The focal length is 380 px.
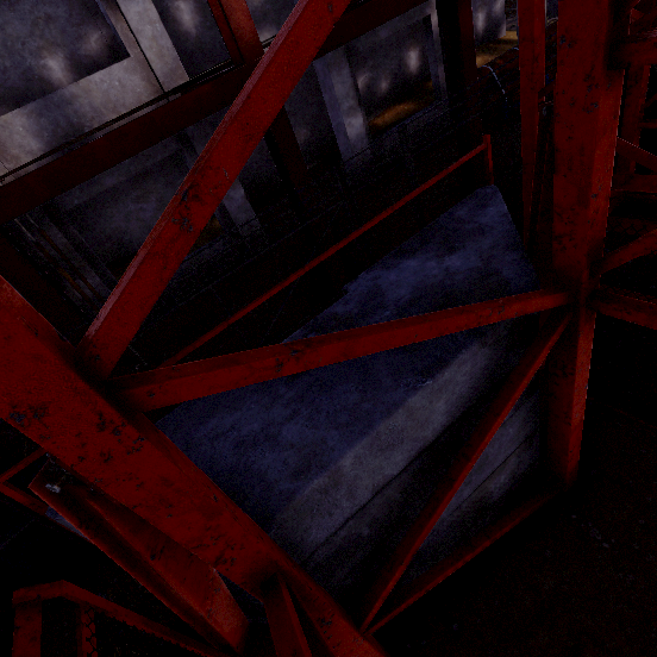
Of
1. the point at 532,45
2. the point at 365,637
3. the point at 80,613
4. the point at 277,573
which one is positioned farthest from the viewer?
the point at 532,45

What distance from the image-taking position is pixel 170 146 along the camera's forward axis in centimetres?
843

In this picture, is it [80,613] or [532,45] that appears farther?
[532,45]

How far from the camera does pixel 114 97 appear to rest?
7.57 metres

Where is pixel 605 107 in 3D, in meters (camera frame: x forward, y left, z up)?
(1.70, -1.17, 0.94)

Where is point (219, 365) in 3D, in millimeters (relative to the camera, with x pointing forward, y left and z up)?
(1179, 345, -120)

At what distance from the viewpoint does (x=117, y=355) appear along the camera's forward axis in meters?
0.97

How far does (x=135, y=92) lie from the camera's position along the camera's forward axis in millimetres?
7735

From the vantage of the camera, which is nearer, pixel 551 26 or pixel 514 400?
pixel 514 400

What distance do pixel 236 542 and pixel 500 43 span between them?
22.1 metres

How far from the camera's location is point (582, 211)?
1.98 metres

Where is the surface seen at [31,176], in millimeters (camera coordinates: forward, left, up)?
(4247, 3413, 1733)

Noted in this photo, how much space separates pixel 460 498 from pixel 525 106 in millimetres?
4429

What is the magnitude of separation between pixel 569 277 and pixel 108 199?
42.0ft

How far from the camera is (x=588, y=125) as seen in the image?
5.71 feet

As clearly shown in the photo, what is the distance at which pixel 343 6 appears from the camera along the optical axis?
98 centimetres

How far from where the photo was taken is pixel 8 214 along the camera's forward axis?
425 cm

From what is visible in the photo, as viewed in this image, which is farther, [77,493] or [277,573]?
[277,573]

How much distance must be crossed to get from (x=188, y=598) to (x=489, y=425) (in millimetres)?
1975

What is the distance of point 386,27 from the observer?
33.8 feet

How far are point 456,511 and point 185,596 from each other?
84.9 inches

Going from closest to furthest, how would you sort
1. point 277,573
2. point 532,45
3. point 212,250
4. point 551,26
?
point 277,573
point 532,45
point 212,250
point 551,26

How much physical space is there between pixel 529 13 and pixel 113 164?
489 centimetres
